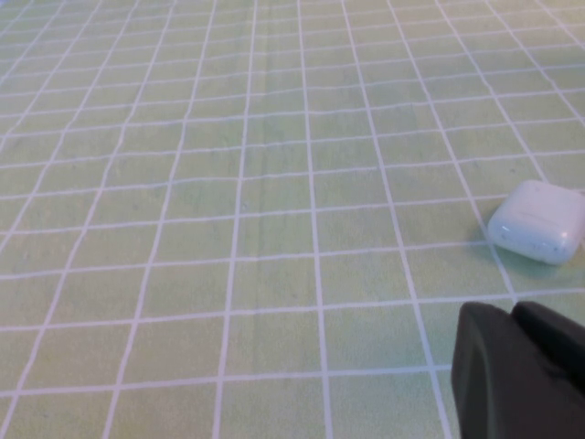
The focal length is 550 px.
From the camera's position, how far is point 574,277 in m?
0.28

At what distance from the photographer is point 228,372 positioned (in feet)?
0.86

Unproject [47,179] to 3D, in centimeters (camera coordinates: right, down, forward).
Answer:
(-17.2, -3.4, 39.7)

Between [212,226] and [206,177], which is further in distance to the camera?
[206,177]

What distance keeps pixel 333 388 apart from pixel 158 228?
0.16 metres

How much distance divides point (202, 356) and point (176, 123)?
0.757 feet

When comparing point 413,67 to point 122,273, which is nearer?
point 122,273

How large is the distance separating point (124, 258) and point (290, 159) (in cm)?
13.3

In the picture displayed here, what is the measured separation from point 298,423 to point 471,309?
0.495 feet

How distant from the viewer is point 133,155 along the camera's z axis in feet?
1.35

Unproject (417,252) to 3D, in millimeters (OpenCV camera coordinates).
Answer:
(72, 15, 309)

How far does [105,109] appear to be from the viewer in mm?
469

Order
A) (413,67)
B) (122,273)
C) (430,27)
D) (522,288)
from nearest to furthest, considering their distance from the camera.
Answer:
(522,288) < (122,273) < (413,67) < (430,27)

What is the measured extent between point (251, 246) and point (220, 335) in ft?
0.21

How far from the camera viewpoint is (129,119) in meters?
0.45

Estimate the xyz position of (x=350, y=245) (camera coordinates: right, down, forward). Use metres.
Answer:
(0.036, 0.011, 0.319)

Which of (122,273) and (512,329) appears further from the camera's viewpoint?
(122,273)

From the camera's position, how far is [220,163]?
393 mm

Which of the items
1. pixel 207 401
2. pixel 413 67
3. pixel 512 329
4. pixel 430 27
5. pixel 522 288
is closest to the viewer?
pixel 512 329

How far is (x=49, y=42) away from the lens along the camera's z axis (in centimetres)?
59.3

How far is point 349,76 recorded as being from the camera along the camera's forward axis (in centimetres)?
47.4

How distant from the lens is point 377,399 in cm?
24.4

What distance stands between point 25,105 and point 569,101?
44.5 centimetres
